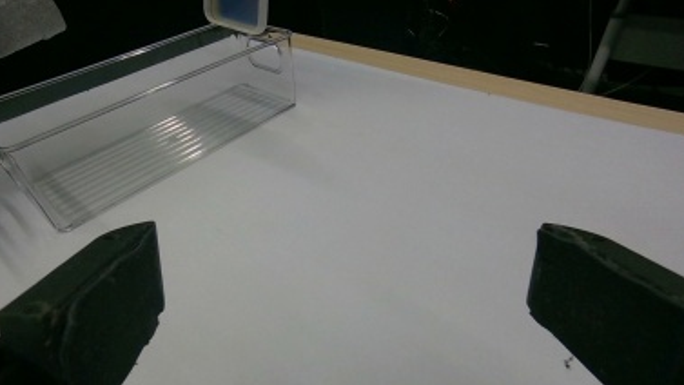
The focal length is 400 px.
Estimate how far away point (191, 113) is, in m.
0.412
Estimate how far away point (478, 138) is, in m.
0.336
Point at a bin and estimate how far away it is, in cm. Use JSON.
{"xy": [144, 131], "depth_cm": 39.2}
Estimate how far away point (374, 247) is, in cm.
25.2
